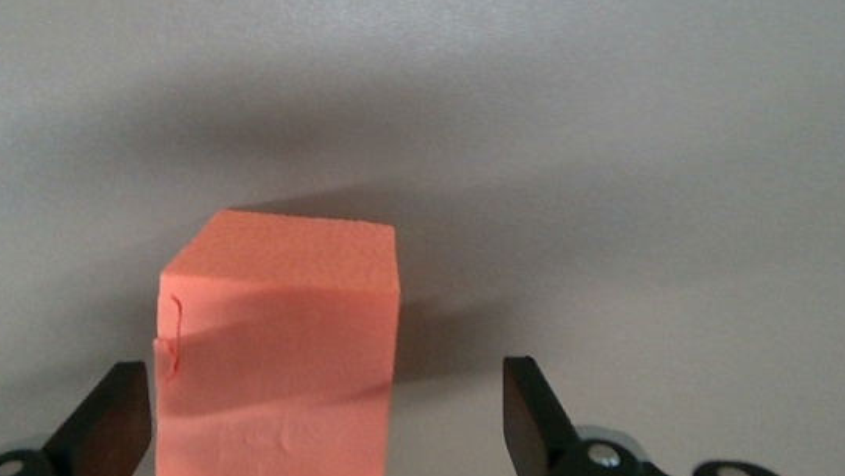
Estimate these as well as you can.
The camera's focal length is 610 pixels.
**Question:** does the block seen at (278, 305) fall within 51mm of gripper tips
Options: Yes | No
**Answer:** Yes

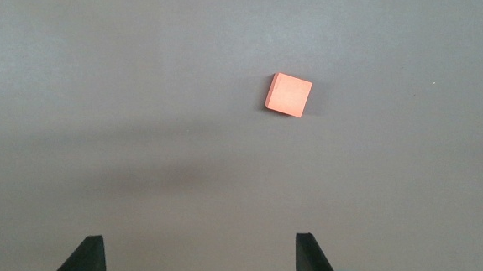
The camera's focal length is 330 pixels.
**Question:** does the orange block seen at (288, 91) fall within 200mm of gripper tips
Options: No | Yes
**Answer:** No

